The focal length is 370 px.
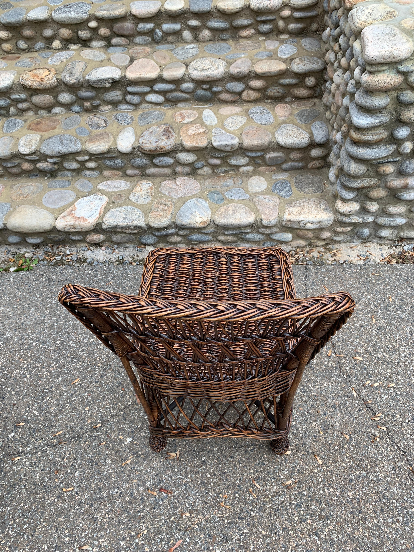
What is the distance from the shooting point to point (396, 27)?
187 cm

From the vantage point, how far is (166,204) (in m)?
2.56

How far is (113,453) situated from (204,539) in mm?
508

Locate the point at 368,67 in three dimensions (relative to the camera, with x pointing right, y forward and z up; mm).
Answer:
(824, 1864, 1065)

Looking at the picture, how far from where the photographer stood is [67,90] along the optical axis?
2805 mm

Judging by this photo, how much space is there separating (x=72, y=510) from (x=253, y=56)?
3.04 meters

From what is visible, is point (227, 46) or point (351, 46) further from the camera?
point (227, 46)

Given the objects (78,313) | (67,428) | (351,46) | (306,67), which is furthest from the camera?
(306,67)

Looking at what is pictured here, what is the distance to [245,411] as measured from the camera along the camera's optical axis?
4.84 ft

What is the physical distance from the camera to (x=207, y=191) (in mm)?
2623

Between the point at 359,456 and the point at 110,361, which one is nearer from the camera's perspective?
the point at 359,456

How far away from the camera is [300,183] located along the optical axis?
2617 millimetres

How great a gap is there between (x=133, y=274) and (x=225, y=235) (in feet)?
2.20

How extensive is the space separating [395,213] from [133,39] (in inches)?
95.2

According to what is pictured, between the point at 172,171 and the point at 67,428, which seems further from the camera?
the point at 172,171

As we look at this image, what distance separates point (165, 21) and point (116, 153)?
1.15 metres

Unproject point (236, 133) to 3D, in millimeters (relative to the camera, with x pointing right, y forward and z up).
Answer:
(216, 2635, 1031)

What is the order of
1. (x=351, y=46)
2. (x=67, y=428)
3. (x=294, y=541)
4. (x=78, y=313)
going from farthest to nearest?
(x=351, y=46) > (x=67, y=428) > (x=294, y=541) > (x=78, y=313)

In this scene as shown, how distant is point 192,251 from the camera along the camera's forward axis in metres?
1.73

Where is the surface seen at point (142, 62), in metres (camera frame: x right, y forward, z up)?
(-0.49, 2.81, 1.64)

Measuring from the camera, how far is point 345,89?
2232 millimetres

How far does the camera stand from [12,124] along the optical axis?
2885mm

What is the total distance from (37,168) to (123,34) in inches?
50.2
